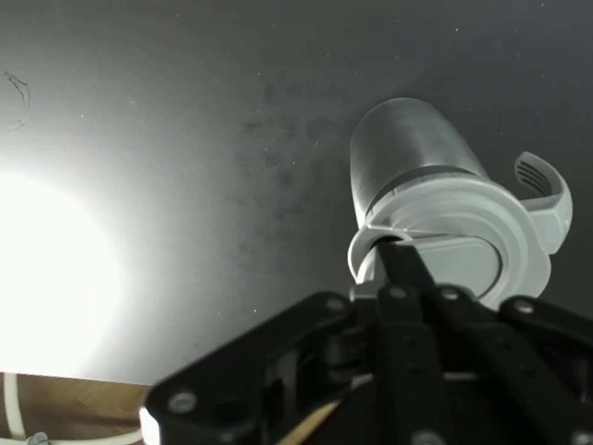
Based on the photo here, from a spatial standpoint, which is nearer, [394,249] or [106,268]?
[394,249]

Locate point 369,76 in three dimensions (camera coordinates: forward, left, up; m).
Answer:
(0.412, -0.066, 0.133)

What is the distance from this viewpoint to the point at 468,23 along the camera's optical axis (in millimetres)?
384

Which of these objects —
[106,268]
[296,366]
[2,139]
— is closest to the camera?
[296,366]

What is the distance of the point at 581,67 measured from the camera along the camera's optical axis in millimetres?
387

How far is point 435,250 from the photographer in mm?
205

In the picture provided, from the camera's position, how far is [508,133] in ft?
1.37

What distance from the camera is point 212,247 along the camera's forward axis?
504mm

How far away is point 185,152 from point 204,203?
2.24 inches

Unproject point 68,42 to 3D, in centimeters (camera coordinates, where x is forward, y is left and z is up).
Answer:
(43.2, 21.1, 16.6)

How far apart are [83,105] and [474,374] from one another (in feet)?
1.51

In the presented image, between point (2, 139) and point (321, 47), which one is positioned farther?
point (2, 139)

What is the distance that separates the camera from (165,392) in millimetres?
88

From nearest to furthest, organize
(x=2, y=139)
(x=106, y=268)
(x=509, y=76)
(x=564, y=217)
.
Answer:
(x=564, y=217) → (x=509, y=76) → (x=2, y=139) → (x=106, y=268)

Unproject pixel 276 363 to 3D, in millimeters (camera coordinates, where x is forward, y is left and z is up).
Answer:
(98, 4, -31)

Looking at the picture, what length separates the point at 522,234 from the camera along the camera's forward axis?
8.16 inches

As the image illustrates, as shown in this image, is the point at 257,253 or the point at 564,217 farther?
the point at 257,253

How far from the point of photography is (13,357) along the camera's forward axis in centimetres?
60.0

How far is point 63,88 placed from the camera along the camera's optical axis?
45.0cm

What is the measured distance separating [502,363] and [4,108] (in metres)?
0.52

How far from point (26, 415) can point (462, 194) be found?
6.151 feet

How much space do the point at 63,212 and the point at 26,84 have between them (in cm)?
13.5

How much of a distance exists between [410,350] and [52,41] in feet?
1.52
